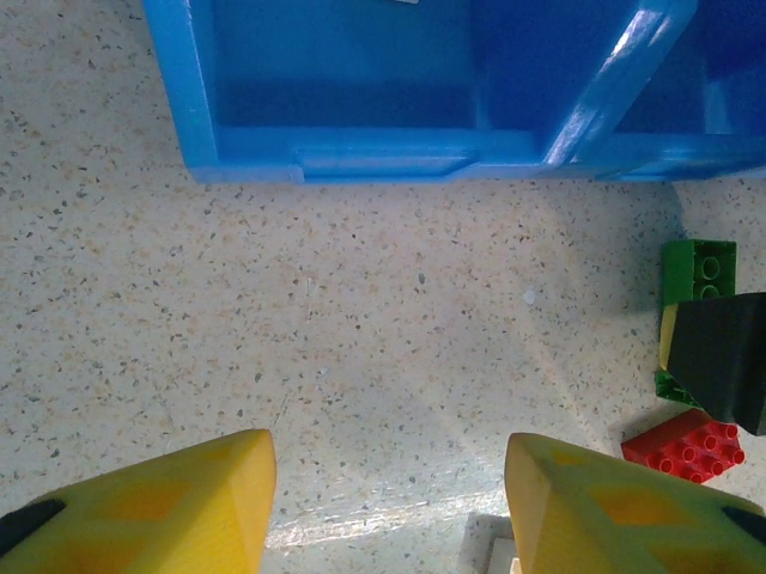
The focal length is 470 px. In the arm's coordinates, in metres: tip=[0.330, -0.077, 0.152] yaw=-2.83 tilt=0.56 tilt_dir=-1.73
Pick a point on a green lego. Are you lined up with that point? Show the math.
Green lego: pixel (700, 267)
Going straight down, the gripper lands at: (313, 361)
Gap right in the picture ≈ 0.213 m
Gap up in the picture ≈ 0.049 m
Picture right, in the arm's axes = (cos(yaw), sin(yaw)) = (cos(-2.83), sin(-2.83)) = (-0.952, -0.307)
Picture up, in the arm's axes = (-sin(yaw), cos(yaw)) = (0.307, -0.952)
Move = gap right * picture right + gap up * picture up = 0.213 * (-0.952, -0.307) + 0.049 * (0.307, -0.952) = (-0.188, -0.112) m
Goal = tip + move = (0.330, -0.077) + (-0.188, -0.112) = (0.142, -0.189) m
Distance to move = sqrt((-0.188)^2 + (-0.112)^2) = 0.219 m
Lined up (within 0.02 m)? 0.219 >= 0.02, so no
